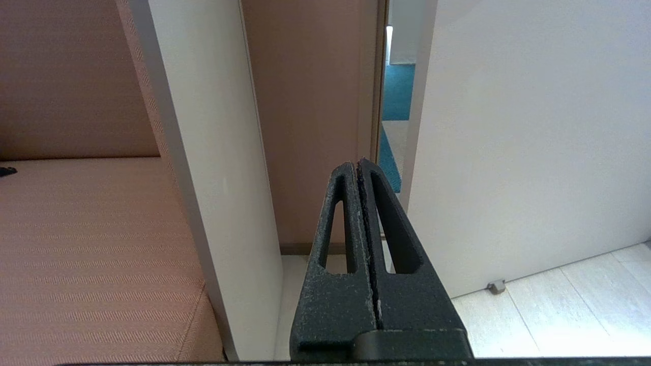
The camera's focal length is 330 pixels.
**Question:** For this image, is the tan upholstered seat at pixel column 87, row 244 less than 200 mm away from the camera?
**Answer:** No

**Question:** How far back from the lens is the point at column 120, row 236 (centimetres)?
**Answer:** About 52 cm.

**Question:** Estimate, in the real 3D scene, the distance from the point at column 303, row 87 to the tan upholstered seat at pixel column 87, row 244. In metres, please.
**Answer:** approx 0.54 m

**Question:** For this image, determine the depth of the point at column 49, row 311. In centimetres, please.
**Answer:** Its depth is about 42 cm.

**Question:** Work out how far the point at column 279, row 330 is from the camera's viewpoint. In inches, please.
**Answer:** The point at column 279, row 330 sits about 35 in away.

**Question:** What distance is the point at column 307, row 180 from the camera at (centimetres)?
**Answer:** It's about 96 cm away.

